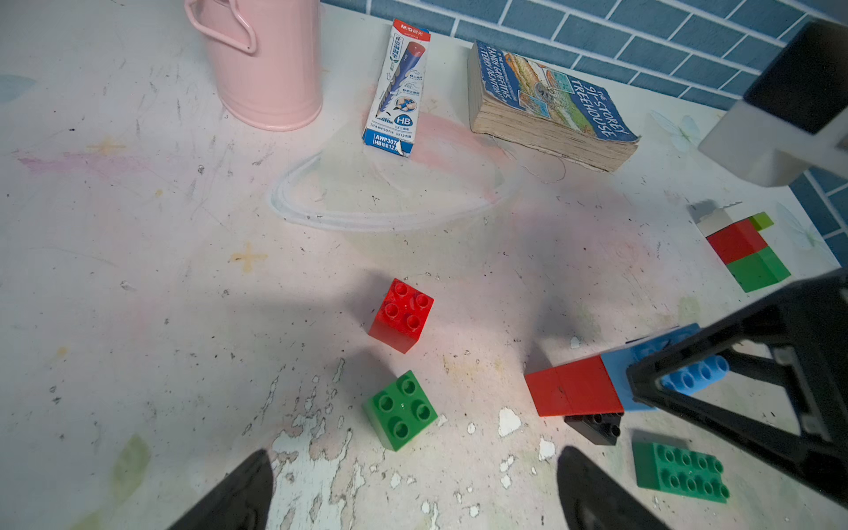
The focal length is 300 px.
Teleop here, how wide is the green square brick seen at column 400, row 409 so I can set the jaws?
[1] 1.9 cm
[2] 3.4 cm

2

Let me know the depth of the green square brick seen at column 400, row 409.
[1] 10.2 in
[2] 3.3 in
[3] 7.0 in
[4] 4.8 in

3

